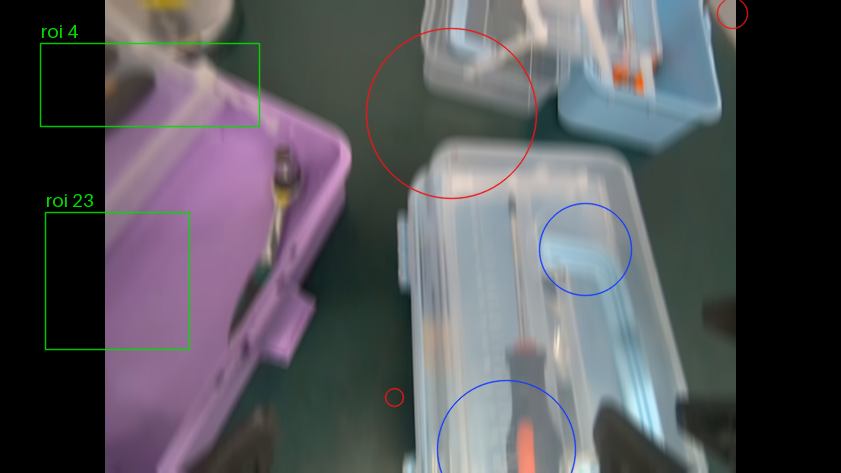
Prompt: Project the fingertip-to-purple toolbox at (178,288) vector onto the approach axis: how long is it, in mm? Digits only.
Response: 155

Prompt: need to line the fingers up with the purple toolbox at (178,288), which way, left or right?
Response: left

